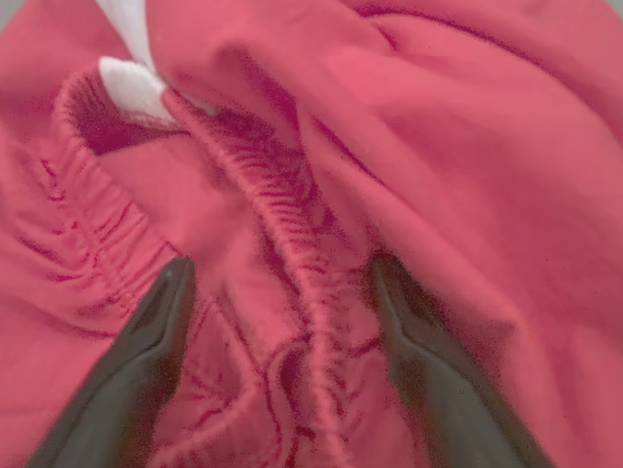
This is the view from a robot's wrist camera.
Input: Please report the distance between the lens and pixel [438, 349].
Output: Depth: 7.9 centimeters.
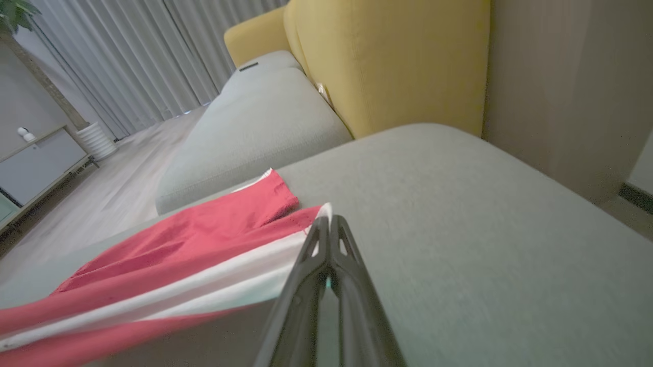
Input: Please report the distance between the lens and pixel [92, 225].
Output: Depth: 153.0 centimeters.
